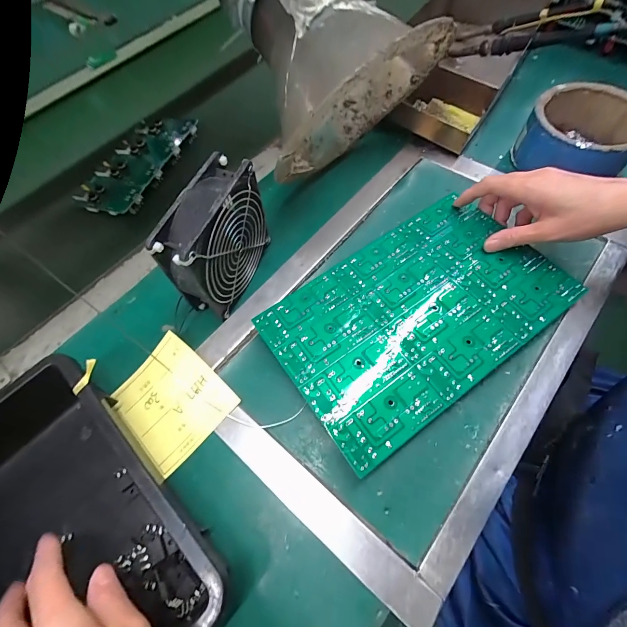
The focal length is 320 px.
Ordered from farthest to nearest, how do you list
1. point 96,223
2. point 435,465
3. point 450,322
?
point 96,223
point 450,322
point 435,465

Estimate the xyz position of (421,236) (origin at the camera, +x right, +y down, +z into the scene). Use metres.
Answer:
(0.122, -0.087, 0.364)

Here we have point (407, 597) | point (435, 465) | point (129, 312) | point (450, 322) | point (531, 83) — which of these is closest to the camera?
point (407, 597)

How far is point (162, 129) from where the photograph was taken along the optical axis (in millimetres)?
506

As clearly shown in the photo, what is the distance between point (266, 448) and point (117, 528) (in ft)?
0.447

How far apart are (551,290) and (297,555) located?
13.17 inches

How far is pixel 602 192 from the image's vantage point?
28.0cm

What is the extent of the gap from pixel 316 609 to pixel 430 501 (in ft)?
0.390

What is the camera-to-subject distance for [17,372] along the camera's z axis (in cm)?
34.4

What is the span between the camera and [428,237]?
14.23 inches

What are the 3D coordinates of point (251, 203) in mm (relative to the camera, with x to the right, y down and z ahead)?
(-61, -107, 315)

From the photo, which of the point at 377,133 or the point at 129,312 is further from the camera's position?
the point at 377,133

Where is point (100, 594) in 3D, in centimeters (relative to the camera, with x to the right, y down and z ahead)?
(-13.3, 17.5, 20.1)

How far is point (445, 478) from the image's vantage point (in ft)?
0.908

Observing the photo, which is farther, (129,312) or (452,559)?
(129,312)

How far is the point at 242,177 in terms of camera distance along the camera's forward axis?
28.9 centimetres

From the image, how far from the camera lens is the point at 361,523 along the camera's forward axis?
0.262 meters

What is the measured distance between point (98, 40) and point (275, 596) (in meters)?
1.065

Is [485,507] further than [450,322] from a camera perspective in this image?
No

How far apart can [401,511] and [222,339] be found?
22.8 centimetres

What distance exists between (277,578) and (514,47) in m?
0.726

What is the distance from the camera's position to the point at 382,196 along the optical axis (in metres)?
0.421

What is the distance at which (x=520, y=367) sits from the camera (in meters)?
0.314
